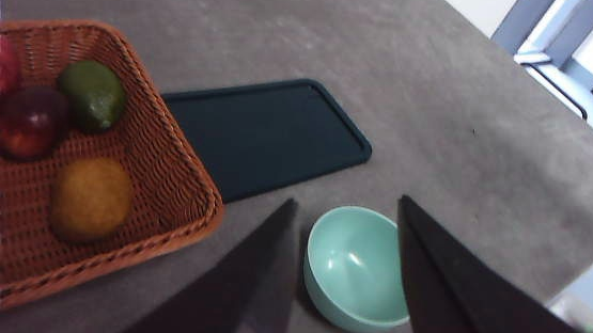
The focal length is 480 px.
Identify which of the green fruit near (x=93, y=90) and the brown wicker basket near (x=176, y=201) is farther from the gripper's fingertips.
the green fruit
The brown wicker basket near (x=176, y=201): which way does the teal bowl near (x=353, y=266) have to move to get there, right or left?
left
Compared with the brown wicker basket near (x=176, y=201), is the red apple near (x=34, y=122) further right or left in the photo?
left
To head to the red apple, should the brown wicker basket near (x=176, y=201) move down or up in the image?
up
